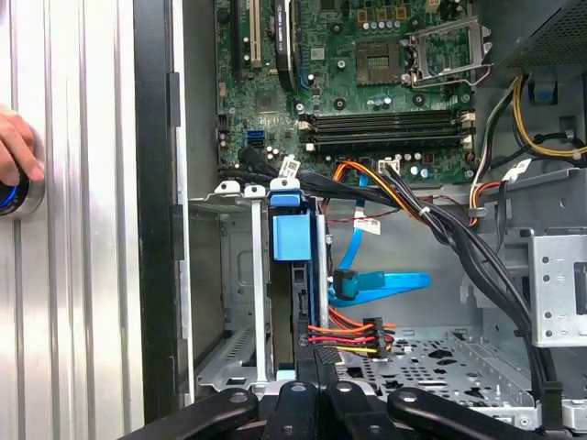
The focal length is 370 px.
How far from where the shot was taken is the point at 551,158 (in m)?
0.294

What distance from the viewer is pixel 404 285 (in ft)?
0.794

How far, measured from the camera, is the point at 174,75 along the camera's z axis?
0.679 feet

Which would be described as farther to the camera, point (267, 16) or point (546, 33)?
point (267, 16)

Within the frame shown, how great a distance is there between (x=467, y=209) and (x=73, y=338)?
1.403 ft

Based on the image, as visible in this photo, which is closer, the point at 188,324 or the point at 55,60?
the point at 188,324

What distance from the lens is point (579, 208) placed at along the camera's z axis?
0.207 m

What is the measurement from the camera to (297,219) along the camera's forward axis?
211 mm

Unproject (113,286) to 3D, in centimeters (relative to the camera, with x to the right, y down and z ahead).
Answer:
(-18.9, 6.6, 38.5)

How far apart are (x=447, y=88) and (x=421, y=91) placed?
2.3 centimetres

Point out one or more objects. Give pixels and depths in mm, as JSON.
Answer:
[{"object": "disk", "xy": [292, 240], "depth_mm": 211}]

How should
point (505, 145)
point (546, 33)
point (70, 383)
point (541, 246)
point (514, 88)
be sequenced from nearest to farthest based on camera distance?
point (541, 246)
point (546, 33)
point (514, 88)
point (505, 145)
point (70, 383)

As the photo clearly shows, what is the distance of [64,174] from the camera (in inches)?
15.42

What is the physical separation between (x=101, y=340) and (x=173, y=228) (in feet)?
0.847

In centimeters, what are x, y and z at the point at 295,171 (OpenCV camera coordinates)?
(0.4, -4.0, 28.2)

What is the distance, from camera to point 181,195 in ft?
0.676

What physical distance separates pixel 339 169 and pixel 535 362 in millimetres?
194

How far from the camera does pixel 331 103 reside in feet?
1.156
